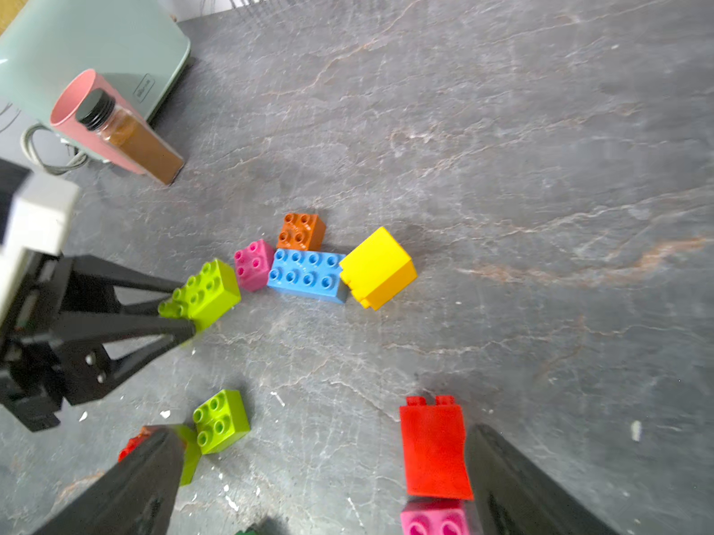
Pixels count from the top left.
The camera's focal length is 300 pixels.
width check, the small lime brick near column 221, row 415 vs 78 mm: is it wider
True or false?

False

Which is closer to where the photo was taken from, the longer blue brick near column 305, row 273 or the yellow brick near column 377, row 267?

The yellow brick is closest.

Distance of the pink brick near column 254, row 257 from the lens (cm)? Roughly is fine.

Looks like 27 cm.

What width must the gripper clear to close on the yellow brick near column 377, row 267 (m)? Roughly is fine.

About 0.04 m across.

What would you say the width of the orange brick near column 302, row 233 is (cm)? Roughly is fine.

Something like 4 cm.

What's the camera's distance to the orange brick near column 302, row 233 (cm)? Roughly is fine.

Its depth is about 25 cm.

